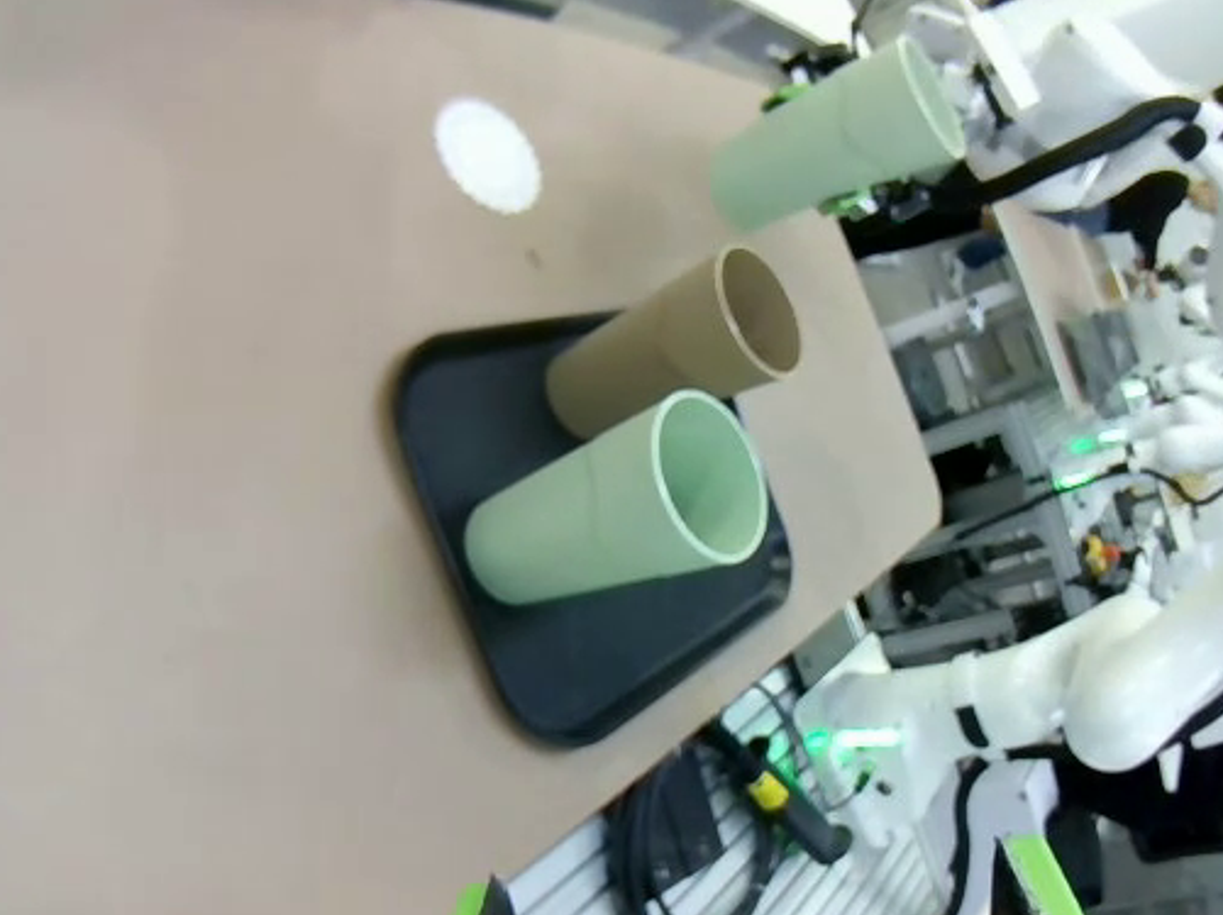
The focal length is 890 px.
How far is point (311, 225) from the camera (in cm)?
45.9
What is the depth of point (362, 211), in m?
0.492
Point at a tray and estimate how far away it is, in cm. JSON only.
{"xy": [577, 664], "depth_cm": 54.8}
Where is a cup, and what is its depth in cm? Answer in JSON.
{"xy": [718, 335], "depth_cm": 49.7}
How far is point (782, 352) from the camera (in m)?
0.549
